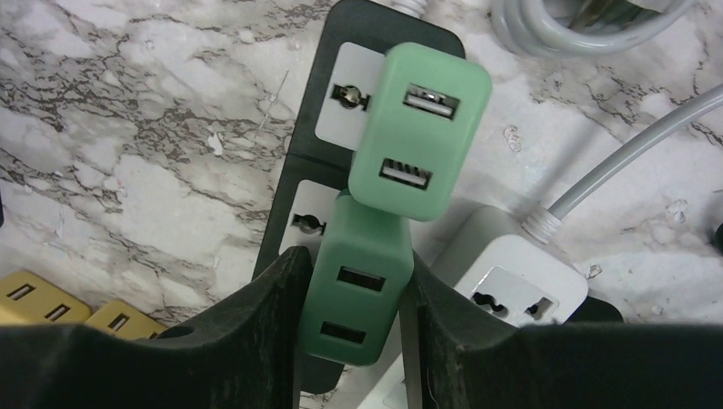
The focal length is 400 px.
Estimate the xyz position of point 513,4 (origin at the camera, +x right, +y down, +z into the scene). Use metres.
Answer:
(0.059, -0.078, 0.151)

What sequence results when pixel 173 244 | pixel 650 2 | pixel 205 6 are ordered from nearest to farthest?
1. pixel 650 2
2. pixel 205 6
3. pixel 173 244

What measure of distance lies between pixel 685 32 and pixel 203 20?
191 mm

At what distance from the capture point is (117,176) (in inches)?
6.99

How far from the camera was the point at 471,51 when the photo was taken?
157 mm

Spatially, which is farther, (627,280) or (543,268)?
(627,280)

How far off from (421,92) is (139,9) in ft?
0.41

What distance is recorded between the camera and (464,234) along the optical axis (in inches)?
6.84

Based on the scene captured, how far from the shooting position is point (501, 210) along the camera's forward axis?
178 mm

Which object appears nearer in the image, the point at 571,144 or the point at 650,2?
the point at 650,2

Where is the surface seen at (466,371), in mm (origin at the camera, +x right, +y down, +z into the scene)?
(13, 20, 47)

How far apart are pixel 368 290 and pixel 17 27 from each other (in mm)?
176

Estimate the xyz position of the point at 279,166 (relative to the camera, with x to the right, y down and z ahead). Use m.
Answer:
(-0.036, -0.017, 0.174)

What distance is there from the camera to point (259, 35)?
157 millimetres

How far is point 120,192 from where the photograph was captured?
0.18 metres

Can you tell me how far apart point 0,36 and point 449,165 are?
7.34 inches

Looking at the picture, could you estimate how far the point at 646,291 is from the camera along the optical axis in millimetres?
190

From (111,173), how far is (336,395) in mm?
159

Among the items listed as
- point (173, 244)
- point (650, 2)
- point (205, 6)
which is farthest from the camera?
point (173, 244)

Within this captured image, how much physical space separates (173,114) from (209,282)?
0.08m

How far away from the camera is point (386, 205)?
4.41 inches

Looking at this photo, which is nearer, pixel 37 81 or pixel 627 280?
pixel 37 81

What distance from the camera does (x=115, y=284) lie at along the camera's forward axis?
0.20 metres
